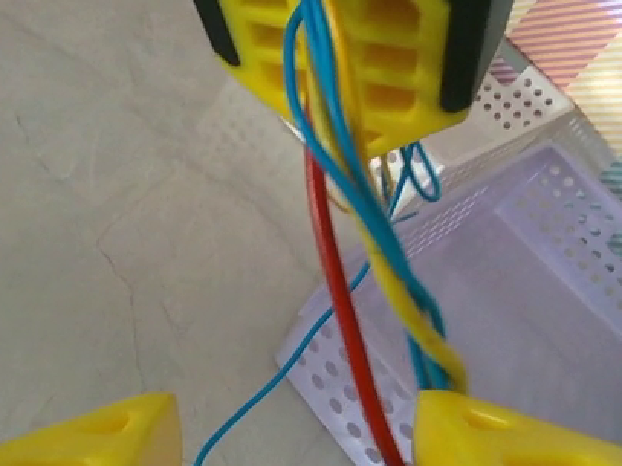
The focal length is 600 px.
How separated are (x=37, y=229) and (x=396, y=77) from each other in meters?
0.267

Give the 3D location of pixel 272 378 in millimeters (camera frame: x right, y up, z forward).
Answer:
(-21, -79, 332)

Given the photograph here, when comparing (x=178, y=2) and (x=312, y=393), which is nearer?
(x=312, y=393)

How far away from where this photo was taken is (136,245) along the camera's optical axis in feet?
1.125

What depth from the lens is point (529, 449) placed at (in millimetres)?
74

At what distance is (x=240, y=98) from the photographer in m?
0.484

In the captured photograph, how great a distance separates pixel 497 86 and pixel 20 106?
1.574ft

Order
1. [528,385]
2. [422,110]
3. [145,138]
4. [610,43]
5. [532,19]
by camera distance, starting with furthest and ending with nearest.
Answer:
[532,19], [610,43], [528,385], [145,138], [422,110]

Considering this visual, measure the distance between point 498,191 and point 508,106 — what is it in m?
0.180

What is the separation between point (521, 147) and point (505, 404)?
0.241m

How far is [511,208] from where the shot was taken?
54.8cm

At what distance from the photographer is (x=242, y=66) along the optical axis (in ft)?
0.397

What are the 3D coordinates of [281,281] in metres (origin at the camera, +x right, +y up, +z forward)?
(-0.019, -0.030, 0.380)

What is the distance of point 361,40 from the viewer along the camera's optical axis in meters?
0.100

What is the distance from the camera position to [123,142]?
0.388 metres

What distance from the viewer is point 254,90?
0.127m

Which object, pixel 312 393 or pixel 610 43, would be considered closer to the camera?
pixel 312 393
